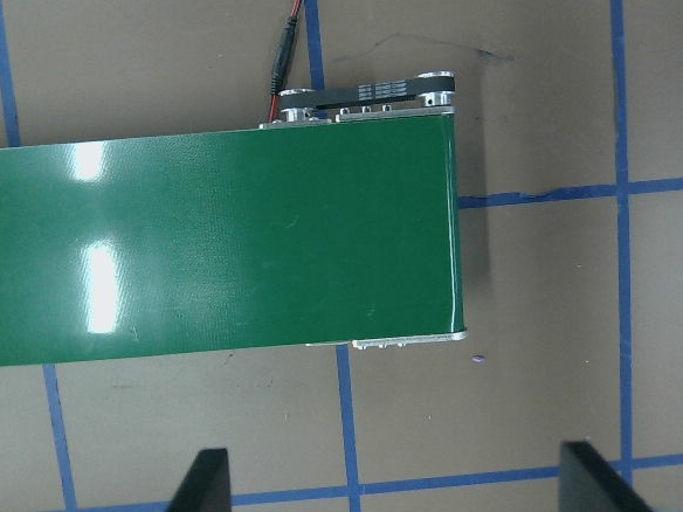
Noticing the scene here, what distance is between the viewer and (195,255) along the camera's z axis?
370mm

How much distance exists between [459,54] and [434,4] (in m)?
0.04

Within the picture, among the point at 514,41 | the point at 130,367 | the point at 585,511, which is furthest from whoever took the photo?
the point at 130,367

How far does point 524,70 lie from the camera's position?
0.42m

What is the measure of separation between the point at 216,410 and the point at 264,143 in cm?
23.3

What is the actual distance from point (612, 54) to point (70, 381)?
1.672ft

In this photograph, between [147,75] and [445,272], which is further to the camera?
[147,75]

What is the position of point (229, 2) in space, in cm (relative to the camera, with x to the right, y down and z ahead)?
(-8.5, -19.2, 41.2)

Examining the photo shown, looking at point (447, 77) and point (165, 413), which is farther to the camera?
point (165, 413)

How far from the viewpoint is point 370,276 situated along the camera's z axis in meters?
0.37

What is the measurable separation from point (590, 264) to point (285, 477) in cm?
31.1

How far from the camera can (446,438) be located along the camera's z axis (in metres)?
0.46

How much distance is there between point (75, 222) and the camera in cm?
36.8

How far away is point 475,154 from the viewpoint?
42.7 centimetres

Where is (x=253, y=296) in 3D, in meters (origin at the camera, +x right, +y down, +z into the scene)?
(-0.060, 0.028, 0.372)

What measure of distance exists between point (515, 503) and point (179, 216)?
0.37 meters

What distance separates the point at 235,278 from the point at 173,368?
5.12 inches

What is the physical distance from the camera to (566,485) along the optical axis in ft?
0.46

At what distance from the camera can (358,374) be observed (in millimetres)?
451

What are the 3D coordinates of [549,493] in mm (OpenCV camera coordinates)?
(180, 207, 466)

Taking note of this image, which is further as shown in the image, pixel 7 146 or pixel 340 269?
pixel 7 146

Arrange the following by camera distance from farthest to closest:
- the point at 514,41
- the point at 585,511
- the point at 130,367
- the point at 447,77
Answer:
the point at 130,367 > the point at 514,41 > the point at 447,77 > the point at 585,511

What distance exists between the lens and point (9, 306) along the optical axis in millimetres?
374
